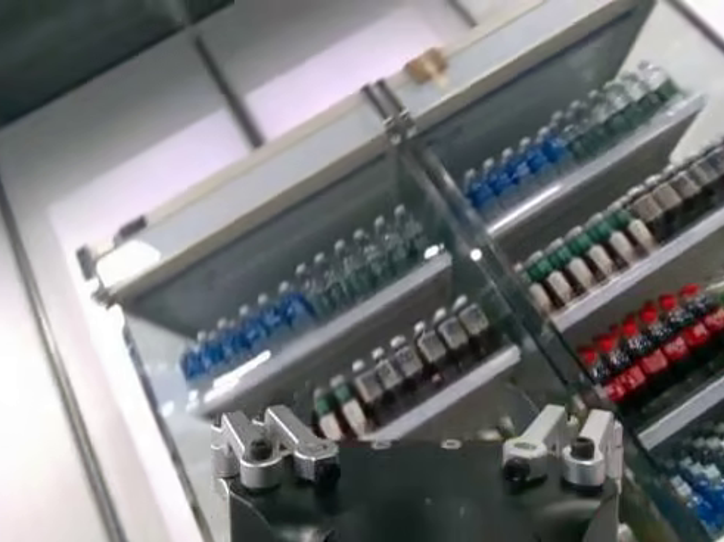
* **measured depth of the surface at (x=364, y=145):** 140 centimeters.
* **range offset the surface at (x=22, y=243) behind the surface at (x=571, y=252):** 119 centimeters.
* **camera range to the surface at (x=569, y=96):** 166 centimeters.
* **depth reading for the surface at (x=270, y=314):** 150 centimeters.
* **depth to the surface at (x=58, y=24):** 285 centimeters.
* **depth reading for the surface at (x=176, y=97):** 294 centimeters.
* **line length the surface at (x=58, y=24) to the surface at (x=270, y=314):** 253 centimeters.
